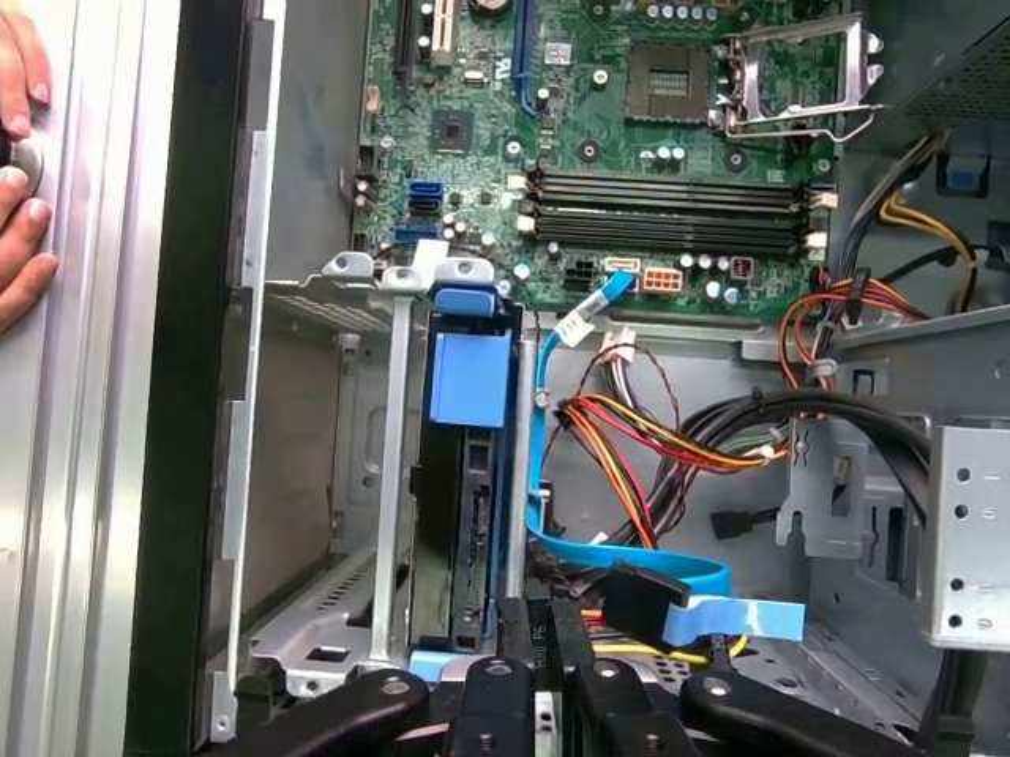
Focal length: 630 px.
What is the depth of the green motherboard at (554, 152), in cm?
32.6
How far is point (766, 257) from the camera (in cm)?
32.1
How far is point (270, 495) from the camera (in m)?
0.25
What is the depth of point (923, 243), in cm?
32.7
